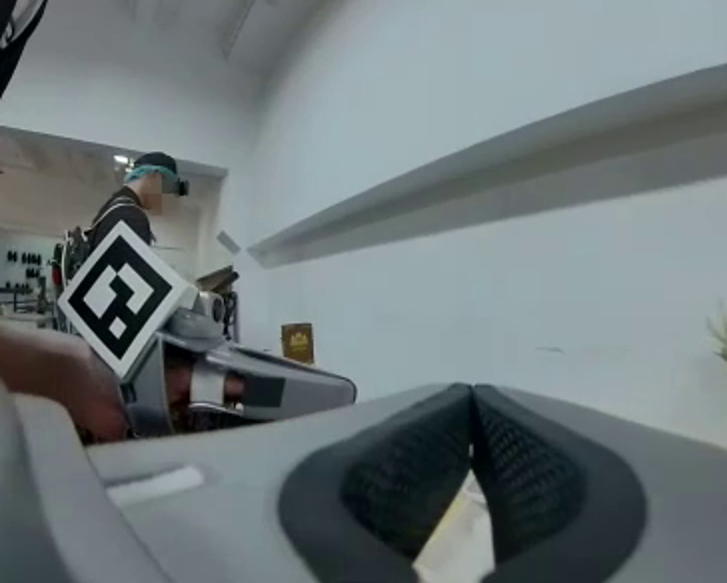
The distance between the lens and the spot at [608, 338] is 514 millimeters.
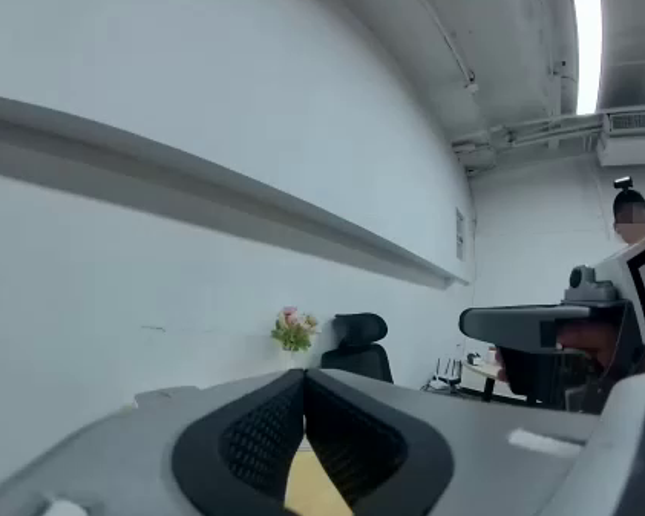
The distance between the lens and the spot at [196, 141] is 545 millimeters.
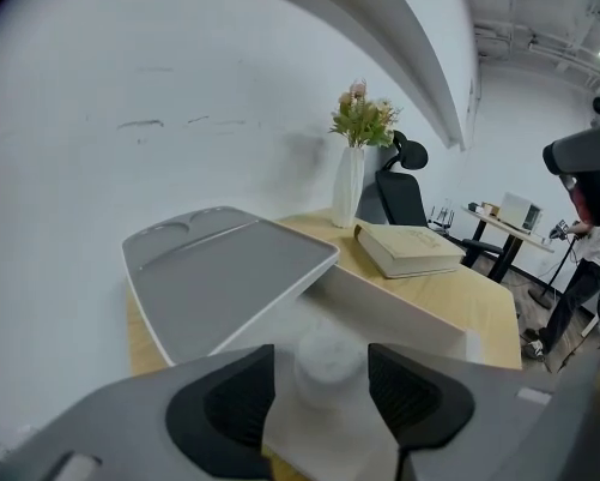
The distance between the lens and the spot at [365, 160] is 698 millimeters.
